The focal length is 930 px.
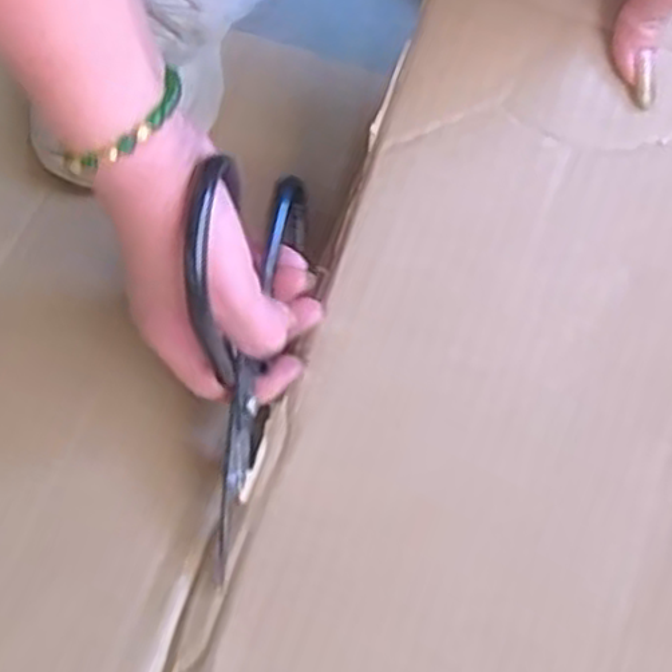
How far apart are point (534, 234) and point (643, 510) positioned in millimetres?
130

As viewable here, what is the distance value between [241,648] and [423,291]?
17.6 centimetres

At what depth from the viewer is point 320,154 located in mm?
538

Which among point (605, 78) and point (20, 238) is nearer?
point (605, 78)

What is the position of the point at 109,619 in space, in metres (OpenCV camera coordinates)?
(-0.098, 0.122, 0.400)

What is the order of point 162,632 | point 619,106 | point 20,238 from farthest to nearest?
point 20,238 > point 619,106 > point 162,632

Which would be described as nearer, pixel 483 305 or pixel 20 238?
pixel 483 305

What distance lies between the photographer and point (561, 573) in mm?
413

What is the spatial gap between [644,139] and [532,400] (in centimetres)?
13.4

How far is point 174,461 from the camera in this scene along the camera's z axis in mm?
435

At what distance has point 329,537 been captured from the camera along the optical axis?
0.412m

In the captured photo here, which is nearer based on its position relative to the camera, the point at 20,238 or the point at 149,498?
the point at 149,498

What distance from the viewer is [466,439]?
16.82 inches

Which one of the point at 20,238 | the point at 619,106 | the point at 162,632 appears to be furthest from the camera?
the point at 20,238

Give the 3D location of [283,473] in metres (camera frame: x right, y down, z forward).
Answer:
(-0.024, 0.061, 0.417)

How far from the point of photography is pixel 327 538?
0.412 metres

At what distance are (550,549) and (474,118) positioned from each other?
0.199 m

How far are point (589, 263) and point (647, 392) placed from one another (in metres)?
0.063

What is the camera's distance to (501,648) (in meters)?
0.404

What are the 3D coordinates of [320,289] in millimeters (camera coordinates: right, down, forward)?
(-8, -22, 431)

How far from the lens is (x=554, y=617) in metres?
0.407

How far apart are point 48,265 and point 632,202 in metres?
0.294

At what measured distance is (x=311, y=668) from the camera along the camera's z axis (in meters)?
0.394
